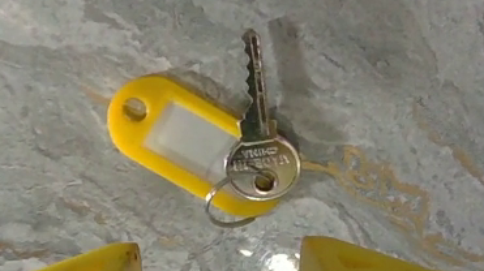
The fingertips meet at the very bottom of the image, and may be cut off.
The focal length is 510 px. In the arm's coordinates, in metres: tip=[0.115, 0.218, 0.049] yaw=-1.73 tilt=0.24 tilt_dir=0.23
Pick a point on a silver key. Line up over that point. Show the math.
Silver key: at (256, 137)
Spot straight below the gripper: (233, 181)
Gap right in the image ≈ 0.005 m
Gap up in the image ≈ 0.013 m
Image right, in the arm's axes = (cos(yaw), sin(yaw)) = (cos(-1.73), sin(-1.73)) = (-0.159, -0.987)
Image up, in the arm's axes = (-sin(yaw), cos(yaw)) = (0.987, -0.159)
Move = gap right × image right + gap up × image up = 0.005 × (-0.159, -0.987) + 0.013 × (0.987, -0.159) = (0.012, -0.007) m
Goal = tip + move = (0.115, 0.218) + (0.012, -0.007) = (0.127, 0.211) m
Length of the move = √(0.012² + (-0.007)²) = 0.014 m
Lined up already (within 0.02 m)? 0.014 < 0.02, so yes
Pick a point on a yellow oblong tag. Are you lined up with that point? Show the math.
Yellow oblong tag: at (176, 134)
Spot straight below the gripper: (233, 181)
Gap right in the image ≈ -0.014 m
Gap up in the image ≈ 0.013 m
Image right, in the arm's axes = (cos(yaw), sin(yaw)) = (cos(-1.73), sin(-1.73)) = (-0.159, -0.987)
Image up, in the arm's axes = (-sin(yaw), cos(yaw)) = (0.987, -0.159)
Move = gap right × image right + gap up × image up = -0.014 × (-0.159, -0.987) + 0.013 × (0.987, -0.159) = (0.015, 0.012) m
Goal = tip + move = (0.115, 0.218) + (0.015, 0.012) = (0.130, 0.230) m
Length of the move = √(0.015² + 0.012²) = 0.019 m
Lined up (within 0.02 m)? 0.019 < 0.02, so yes
